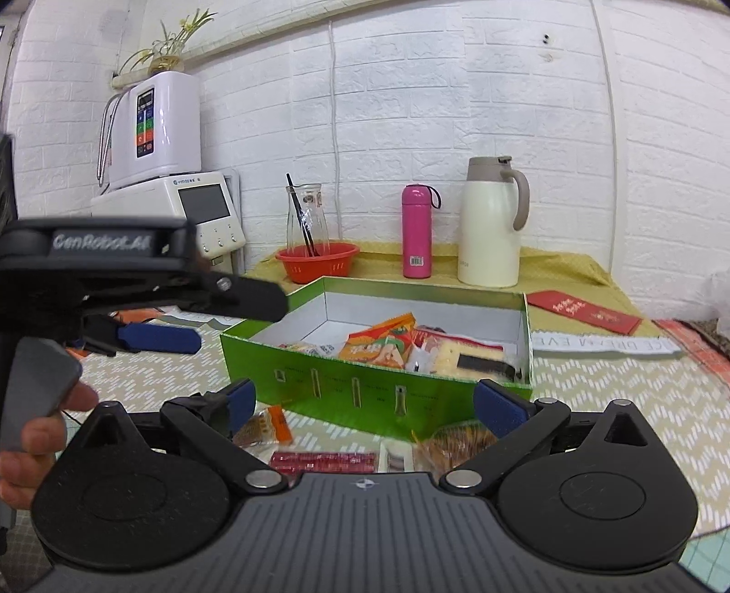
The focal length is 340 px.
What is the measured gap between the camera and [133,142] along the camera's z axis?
0.674 m

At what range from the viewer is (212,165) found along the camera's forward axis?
87.5 centimetres

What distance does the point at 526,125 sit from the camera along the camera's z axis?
62.4 cm

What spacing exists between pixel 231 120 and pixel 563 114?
2.793 ft

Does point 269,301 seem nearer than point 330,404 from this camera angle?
Yes

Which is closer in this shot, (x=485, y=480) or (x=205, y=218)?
(x=485, y=480)

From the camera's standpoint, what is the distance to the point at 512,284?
0.644 metres

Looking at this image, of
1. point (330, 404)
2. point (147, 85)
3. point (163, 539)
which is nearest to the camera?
point (163, 539)

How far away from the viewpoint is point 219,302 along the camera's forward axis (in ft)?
0.403

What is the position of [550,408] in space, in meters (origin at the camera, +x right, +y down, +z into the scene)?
(0.052, 0.031, 0.081)

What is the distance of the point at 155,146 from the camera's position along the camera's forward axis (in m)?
0.661

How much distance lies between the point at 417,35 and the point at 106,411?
2.841 ft

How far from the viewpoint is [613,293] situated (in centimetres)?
56.7

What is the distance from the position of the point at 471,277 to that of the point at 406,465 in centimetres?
49.8

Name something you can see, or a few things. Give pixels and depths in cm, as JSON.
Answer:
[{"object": "small white pack", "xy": [397, 456], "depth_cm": 23.5}, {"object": "pink flask", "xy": [416, 232], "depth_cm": 70.1}, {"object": "red basket", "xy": [317, 262], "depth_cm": 67.2}, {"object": "red strip pack", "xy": [322, 461], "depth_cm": 21.9}, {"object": "cream jug", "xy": [491, 223], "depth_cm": 61.0}, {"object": "orange-ended packet", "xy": [269, 427], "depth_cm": 27.2}]

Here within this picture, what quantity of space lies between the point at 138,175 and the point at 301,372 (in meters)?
0.774

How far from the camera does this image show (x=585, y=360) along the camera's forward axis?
1.131 feet

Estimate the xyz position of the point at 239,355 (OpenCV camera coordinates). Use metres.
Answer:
(-0.118, 0.055, 0.304)
